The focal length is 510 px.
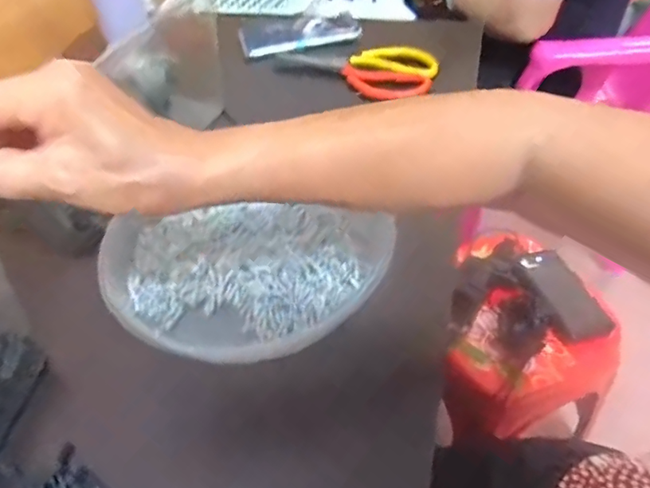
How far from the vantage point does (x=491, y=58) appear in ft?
3.13

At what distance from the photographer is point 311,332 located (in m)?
0.38

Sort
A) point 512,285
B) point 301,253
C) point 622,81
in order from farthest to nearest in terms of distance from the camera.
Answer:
point 622,81, point 512,285, point 301,253

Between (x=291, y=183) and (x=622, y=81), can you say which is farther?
(x=622, y=81)

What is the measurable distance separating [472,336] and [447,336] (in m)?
0.04

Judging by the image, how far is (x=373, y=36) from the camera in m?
0.81

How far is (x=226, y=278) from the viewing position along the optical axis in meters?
0.42

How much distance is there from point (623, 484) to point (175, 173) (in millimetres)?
407

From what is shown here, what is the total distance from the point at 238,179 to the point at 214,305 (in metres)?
0.17

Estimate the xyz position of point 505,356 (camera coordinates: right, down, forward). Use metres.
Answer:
(0.252, 0.158, 0.718)

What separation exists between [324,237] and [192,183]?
202 millimetres

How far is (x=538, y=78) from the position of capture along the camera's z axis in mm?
964

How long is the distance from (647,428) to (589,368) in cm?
53.9

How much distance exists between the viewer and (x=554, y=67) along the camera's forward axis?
3.081 ft

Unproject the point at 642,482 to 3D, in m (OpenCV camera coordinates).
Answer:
(0.244, 0.183, 0.396)

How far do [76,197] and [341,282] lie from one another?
22.2cm

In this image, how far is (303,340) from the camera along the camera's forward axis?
1.240 feet

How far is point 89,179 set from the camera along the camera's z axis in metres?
0.23

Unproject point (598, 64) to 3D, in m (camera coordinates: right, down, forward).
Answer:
(0.501, -0.329, 0.941)

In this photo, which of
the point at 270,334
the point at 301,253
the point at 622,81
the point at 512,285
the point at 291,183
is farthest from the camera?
the point at 622,81

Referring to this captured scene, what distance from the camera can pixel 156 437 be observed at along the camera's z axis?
539 millimetres

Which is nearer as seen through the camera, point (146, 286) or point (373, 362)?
point (146, 286)

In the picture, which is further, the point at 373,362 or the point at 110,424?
the point at 373,362
